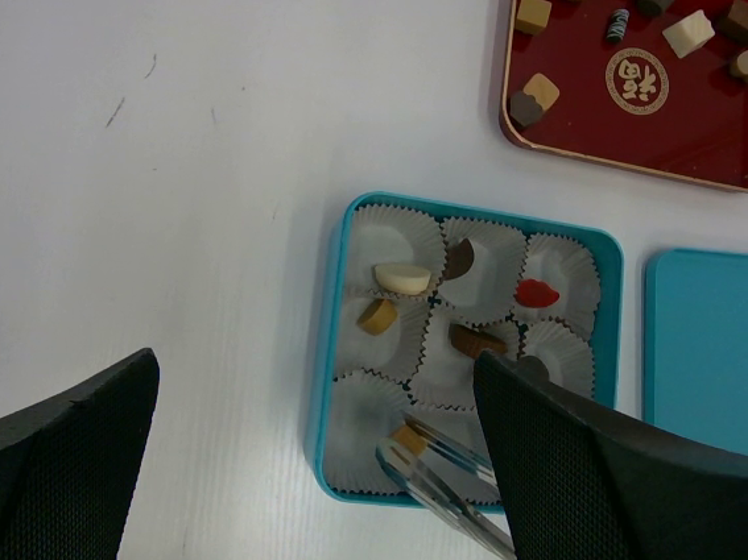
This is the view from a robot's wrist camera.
- Packing a shelf left to right in the order shown in the photo, does the vacant crinkled paper cup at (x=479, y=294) go in before or after the gold emblem?
- before
- To centre the gold emblem in the next shot, should the wrist yaw right or left?
- right
- Which side of the red tray at (x=687, y=132) do I nudge, left or right, so it ends up closer to the middle of the image?
- right
